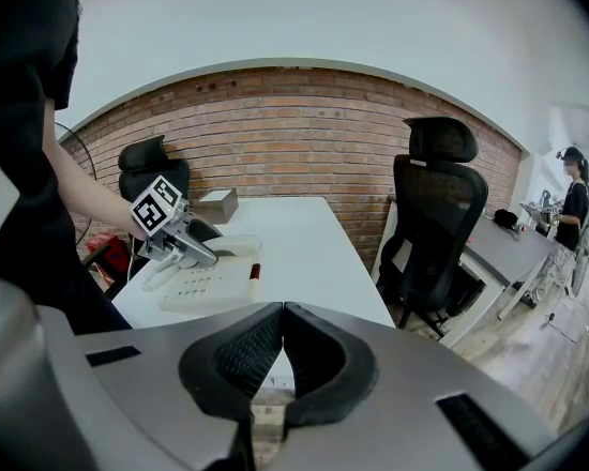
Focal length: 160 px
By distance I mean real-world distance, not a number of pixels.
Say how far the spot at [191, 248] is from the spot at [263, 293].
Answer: 17.4 centimeters.
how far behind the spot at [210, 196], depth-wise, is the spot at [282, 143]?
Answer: 16.1 centimeters.
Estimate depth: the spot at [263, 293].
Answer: 33.4 centimeters.
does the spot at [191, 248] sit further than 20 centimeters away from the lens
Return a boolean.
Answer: True
